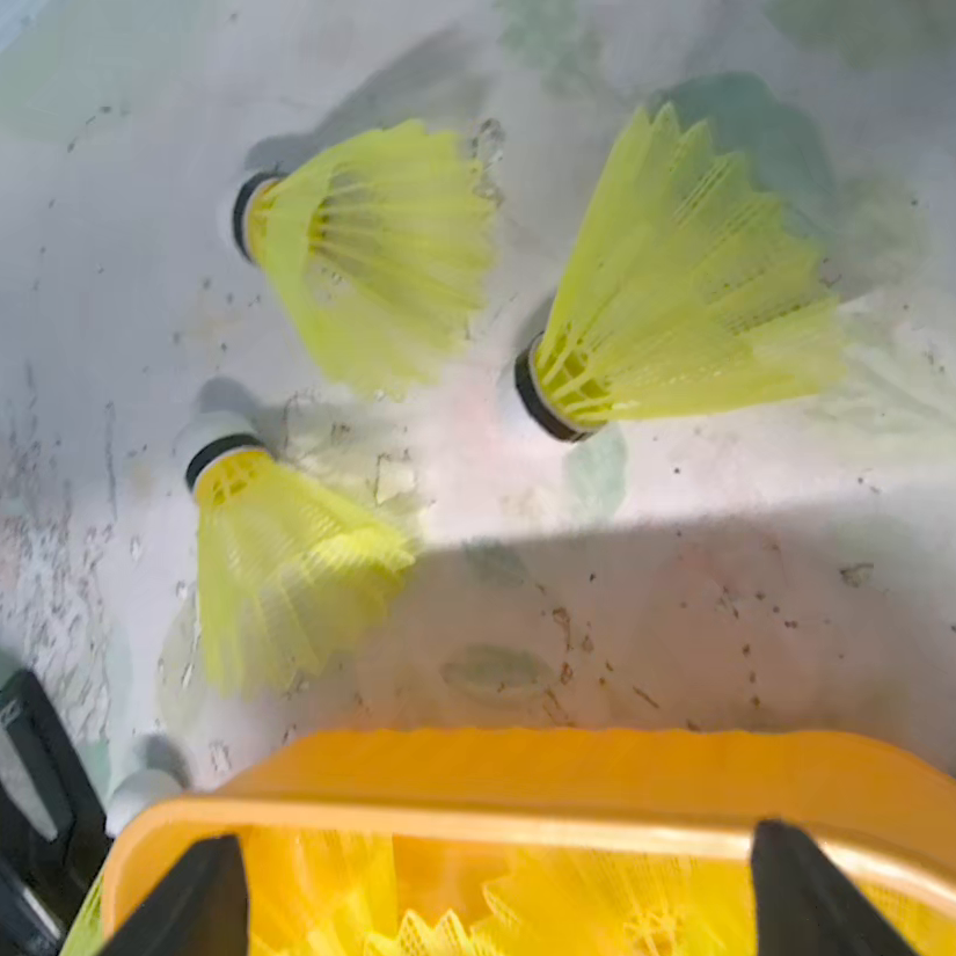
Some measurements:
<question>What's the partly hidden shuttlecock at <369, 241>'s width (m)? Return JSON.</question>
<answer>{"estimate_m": 0.062}</answer>
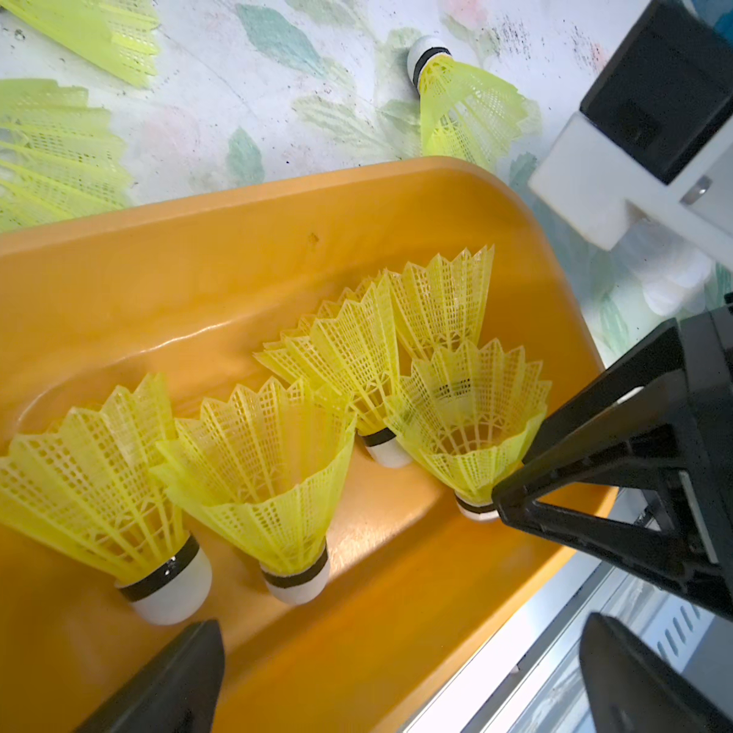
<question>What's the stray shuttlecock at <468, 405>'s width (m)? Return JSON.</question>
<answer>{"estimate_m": 0.060}</answer>
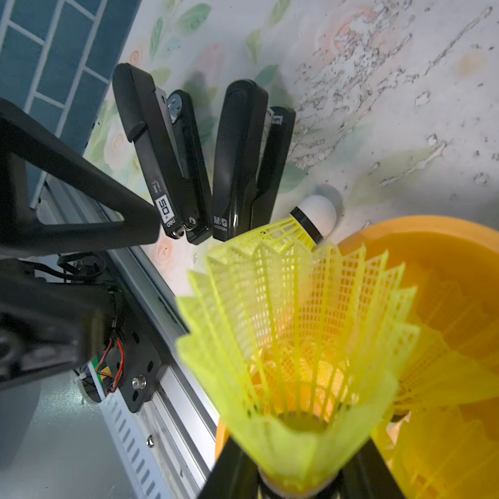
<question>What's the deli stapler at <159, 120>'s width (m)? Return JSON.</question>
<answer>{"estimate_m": 0.057}</answer>
